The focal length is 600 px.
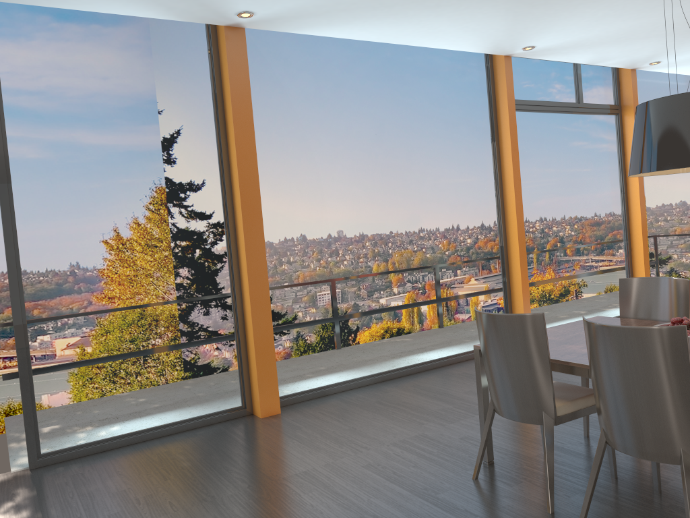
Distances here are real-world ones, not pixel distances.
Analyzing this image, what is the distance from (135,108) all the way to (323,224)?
1838mm

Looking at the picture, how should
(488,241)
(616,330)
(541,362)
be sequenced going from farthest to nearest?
1. (488,241)
2. (541,362)
3. (616,330)

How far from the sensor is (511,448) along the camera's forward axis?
376cm

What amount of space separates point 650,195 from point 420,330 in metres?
4.19

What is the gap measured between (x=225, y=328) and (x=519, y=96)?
13.8 feet

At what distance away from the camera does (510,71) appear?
20.9 feet

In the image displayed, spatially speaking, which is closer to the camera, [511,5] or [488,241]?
[511,5]

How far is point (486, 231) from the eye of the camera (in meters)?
6.42

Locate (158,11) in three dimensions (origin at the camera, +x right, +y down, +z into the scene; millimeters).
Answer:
(-1349, -1749, 4311)

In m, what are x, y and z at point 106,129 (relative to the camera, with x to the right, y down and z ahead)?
(-1.77, -0.92, 4.44)

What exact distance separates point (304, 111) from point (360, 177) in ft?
2.61

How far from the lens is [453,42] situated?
5.69m

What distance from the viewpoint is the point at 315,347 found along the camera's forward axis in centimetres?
532

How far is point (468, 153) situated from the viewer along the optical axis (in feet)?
20.7

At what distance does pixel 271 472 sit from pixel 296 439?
1.88 feet

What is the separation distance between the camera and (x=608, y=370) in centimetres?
254

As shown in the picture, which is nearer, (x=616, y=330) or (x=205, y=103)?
(x=616, y=330)

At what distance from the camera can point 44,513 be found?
134 inches

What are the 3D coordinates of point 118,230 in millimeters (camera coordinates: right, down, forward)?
(-1693, -175, 4476)

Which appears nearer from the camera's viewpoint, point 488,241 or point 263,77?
point 263,77

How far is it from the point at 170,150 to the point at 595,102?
5329 mm

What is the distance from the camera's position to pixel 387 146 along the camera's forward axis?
18.9ft

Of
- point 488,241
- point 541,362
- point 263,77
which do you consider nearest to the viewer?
point 541,362
